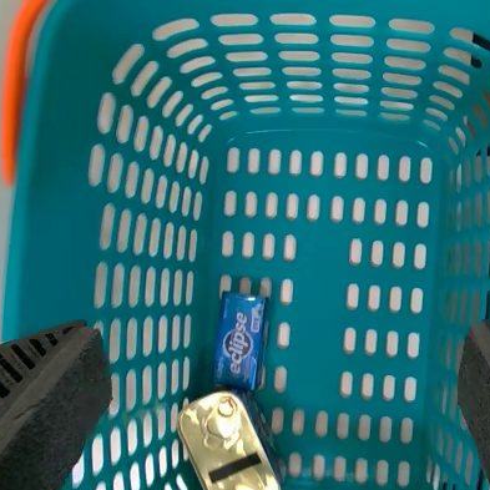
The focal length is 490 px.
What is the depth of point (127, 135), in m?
0.29
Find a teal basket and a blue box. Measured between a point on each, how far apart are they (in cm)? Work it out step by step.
Teal basket: pixel (380, 168), depth ≈ 41.2 cm
Blue box: pixel (241, 323), depth ≈ 39.5 cm
Gap in the image plane ≈ 17.4 cm
Depth gap = 41.2 - 39.5 = 1.7 cm
Total distance = sqrt(gap in the image plane^2 + depth gap^2) = sqrt(17.4^2 + 1.7^2) = 17.5 cm
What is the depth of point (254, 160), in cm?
41.8
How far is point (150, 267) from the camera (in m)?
0.33
